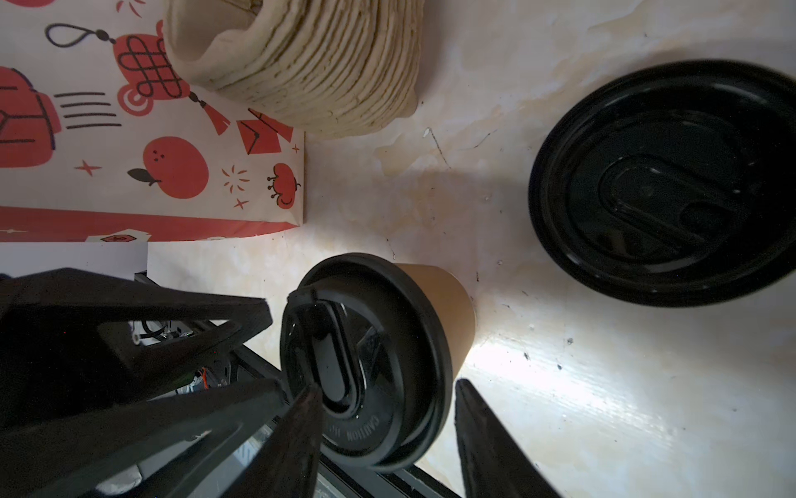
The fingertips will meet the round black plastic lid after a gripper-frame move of 0.9 cm left, 0.1 cm up and 1.5 cm forward.
